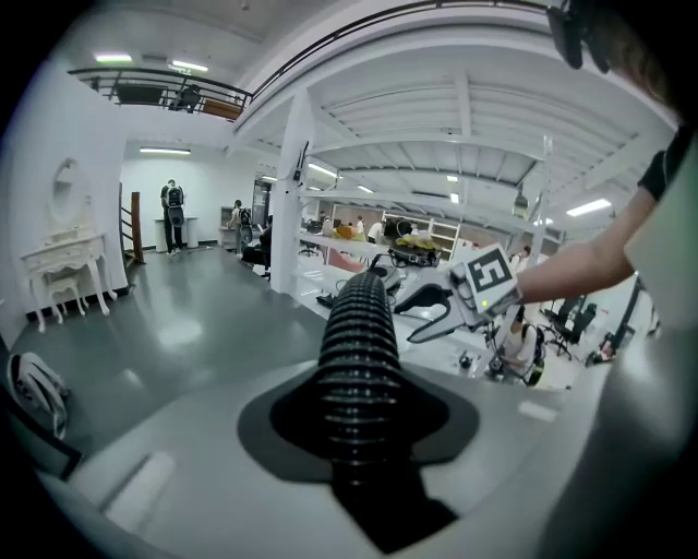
What's the distance to the point at (480, 351) from the camera position?
(A) 242 mm
(B) 129 mm
(C) 856 mm
(D) 455 mm

(C)

Check if the point at (404, 251) is closer to camera than the point at (461, 302).
(A) Yes
(B) No

(B)

Along the viewing direction, how far away is the point at (339, 283)?
(A) 1444 mm
(B) 889 mm

(A)

What's the z-distance of the point at (202, 295) from the camera?
(A) 1470 mm
(B) 803 mm

(A)

Give the depth of the point at (471, 153) relative to the camera.
(A) 1236 mm
(B) 814 mm

(B)

